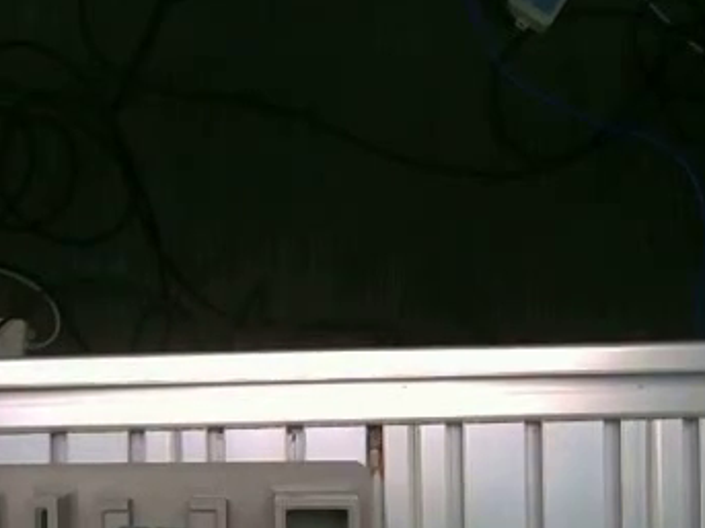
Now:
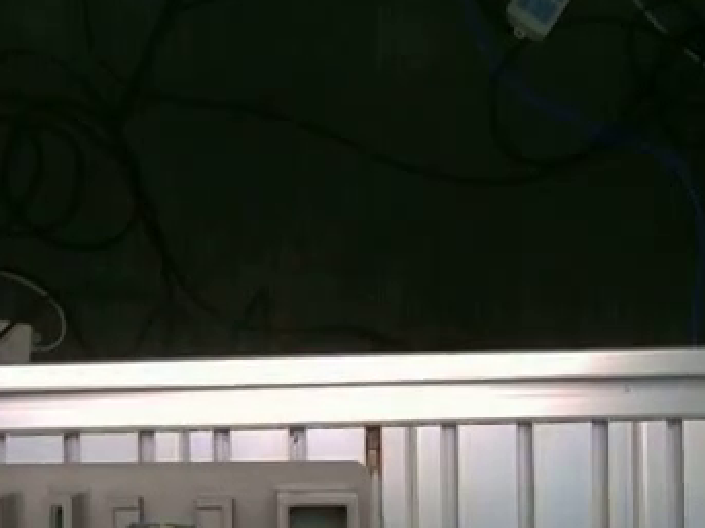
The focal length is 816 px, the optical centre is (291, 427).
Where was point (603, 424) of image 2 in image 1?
[615, 422]
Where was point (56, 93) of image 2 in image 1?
[50, 85]
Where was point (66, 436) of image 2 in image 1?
[53, 435]
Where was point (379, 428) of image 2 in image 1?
[380, 426]
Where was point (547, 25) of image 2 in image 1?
[550, 16]
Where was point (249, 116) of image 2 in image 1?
[247, 108]
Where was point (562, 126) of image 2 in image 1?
[564, 119]
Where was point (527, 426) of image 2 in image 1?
[535, 424]
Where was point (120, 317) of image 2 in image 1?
[115, 313]
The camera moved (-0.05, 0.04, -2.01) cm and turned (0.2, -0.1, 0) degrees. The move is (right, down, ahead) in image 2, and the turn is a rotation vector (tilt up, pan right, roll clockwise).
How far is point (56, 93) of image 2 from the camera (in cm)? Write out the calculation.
Same point in image 1: (50, 85)
Lens distortion: small
Corrected for the turn = (50, 85) rotated by (-0.2, 0.1, 0) degrees = (52, 89)
Disparity in x = 52 − 56 = -4 px, too small to triangulate
Depth ≈ 124.6 cm
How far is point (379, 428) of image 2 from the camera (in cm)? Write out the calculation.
Same point in image 1: (380, 426)
Lens distortion: small
Corrected for the turn = (380, 426) rotated by (-0.2, 0.1, 0) degrees = (381, 429)
Disparity in x = 381 − 379 = 2 px, too small to triangulate
Depth ≈ 42.8 cm
